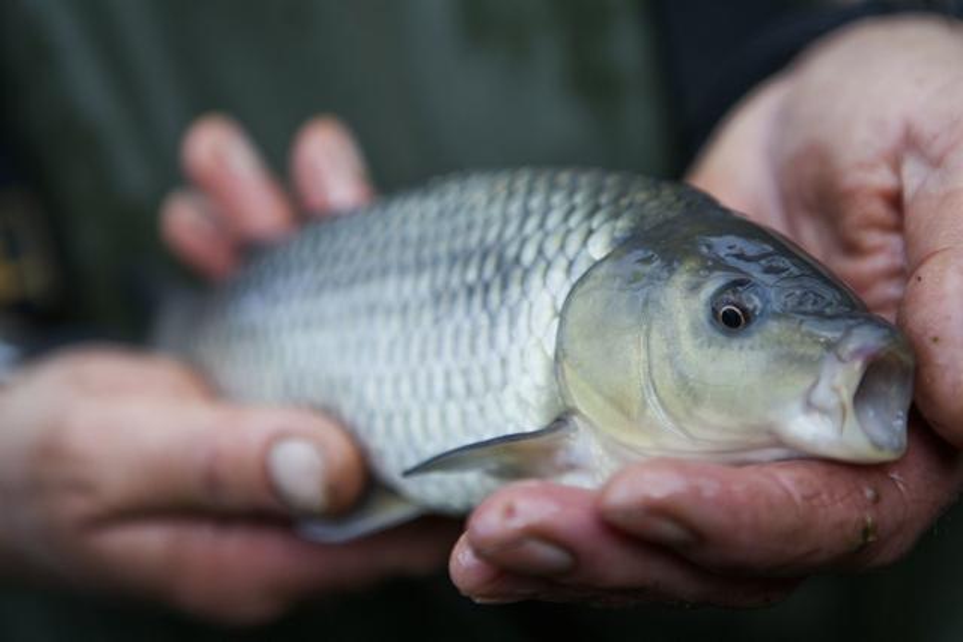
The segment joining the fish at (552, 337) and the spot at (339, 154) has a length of 0.204 m.
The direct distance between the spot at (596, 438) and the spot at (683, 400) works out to 0.027 m.
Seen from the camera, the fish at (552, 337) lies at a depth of 0.371 m.
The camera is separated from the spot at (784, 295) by 0.339 m.
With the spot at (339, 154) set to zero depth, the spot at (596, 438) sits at -0.193 m.
